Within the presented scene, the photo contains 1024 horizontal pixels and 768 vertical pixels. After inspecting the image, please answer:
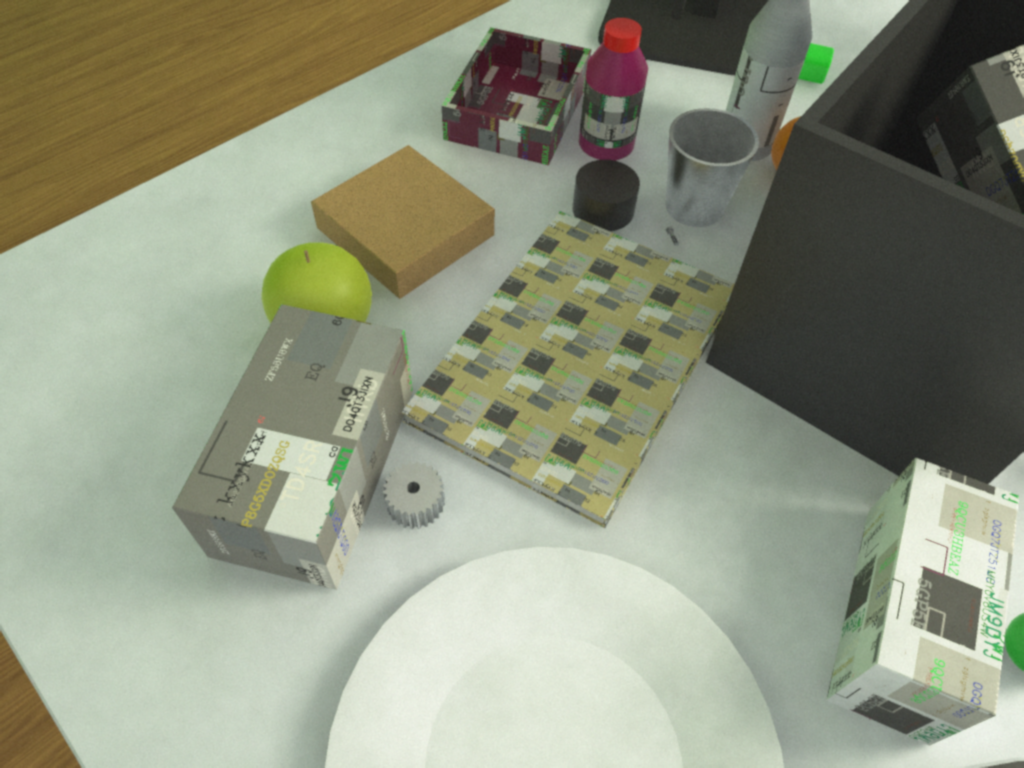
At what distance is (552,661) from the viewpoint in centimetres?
48.7

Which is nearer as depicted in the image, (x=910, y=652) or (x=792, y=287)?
(x=910, y=652)

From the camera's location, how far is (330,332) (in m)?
0.537

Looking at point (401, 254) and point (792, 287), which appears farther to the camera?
point (401, 254)

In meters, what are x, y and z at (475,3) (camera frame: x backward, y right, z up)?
(-1.986, -0.089, 0.931)

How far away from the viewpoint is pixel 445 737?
46.1 cm

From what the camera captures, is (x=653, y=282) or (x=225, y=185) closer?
(x=653, y=282)

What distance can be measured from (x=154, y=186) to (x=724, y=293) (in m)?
0.501

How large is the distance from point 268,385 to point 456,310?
18.3 cm

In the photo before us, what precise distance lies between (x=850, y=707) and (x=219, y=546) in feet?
1.275

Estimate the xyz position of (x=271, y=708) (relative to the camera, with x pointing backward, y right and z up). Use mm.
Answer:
(-472, -140, -189)

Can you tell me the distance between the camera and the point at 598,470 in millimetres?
551

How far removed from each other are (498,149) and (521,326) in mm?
217

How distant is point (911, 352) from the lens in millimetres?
492

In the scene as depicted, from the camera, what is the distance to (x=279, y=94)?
1.766m

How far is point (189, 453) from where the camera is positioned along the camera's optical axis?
0.566 meters

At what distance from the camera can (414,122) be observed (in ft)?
2.548

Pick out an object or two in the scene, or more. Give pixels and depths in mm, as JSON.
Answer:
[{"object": "box", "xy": [928, 605], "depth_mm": 438}]
